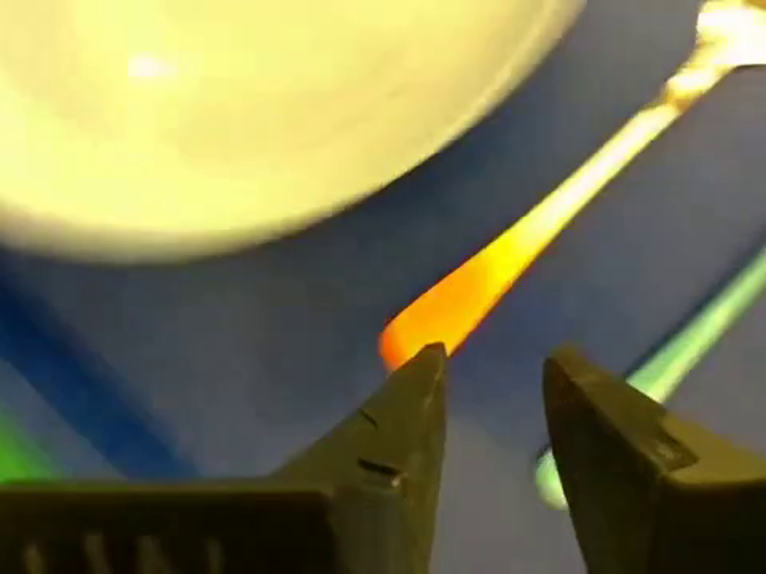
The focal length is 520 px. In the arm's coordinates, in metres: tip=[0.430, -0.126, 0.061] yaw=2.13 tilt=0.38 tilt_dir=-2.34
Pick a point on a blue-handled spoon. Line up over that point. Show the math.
Blue-handled spoon: pixel (715, 319)
Where the gripper would land: (505, 346)
Offset right in the image: about 0.064 m
Offset up in the image: about 0.008 m
Image right, in the arm's axes = (cos(yaw), sin(yaw)) = (cos(2.13), sin(2.13)) = (-0.531, 0.848)
Image up, in the arm's axes = (-sin(yaw), cos(yaw)) = (-0.848, -0.531)
Move = offset right * image right + offset up * image up = 0.064 * (-0.531, 0.848) + 0.008 * (-0.848, -0.531) = (-0.041, 0.050) m
Target = tip + move = (0.430, -0.126) + (-0.041, 0.050) = (0.389, -0.076) m
Length of the move = sqrt((-0.041)^2 + 0.050^2) = 0.065 m
Lined up to begin with (within 0.02 m)? 0.065 >= 0.02, so no
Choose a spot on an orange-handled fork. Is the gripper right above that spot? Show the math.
Orange-handled fork: pixel (492, 279)
Where the gripper would land: (505, 346)
Offset right in the image: about -0.004 m
Offset up in the image: about 0.020 m
Image right, in the arm's axes = (cos(yaw), sin(yaw)) = (cos(2.13), sin(2.13)) = (-0.531, 0.848)
Image up, in the arm's axes = (-sin(yaw), cos(yaw)) = (-0.848, -0.531)
Move = offset right * image right + offset up * image up = -0.004 * (-0.531, 0.848) + 0.020 * (-0.848, -0.531) = (-0.015, -0.014) m
Target = tip + move = (0.430, -0.126) + (-0.015, -0.014) = (0.415, -0.140) m
Length of the move = sqrt((-0.015)^2 + (-0.014)^2) = 0.021 m
Lined up (within 0.02 m)? 0.021 >= 0.02, so no
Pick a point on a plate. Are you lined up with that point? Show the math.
Plate: pixel (236, 110)
Where the gripper would land: (505, 346)
Offset right in the image: about -0.085 m
Offset up in the image: about 0.074 m
Image right, in the arm's axes = (cos(yaw), sin(yaw)) = (cos(2.13), sin(2.13)) = (-0.531, 0.848)
Image up, in the arm's axes = (-sin(yaw), cos(yaw)) = (-0.848, -0.531)
Move = offset right * image right + offset up * image up = -0.085 * (-0.531, 0.848) + 0.074 * (-0.848, -0.531) = (-0.018, -0.111) m
Target = tip + move = (0.430, -0.126) + (-0.018, -0.111) = (0.412, -0.237) m
Length of the move = sqrt((-0.018)^2 + (-0.111)^2) = 0.112 m
Lined up (within 0.02 m)? 0.112 >= 0.02, so no
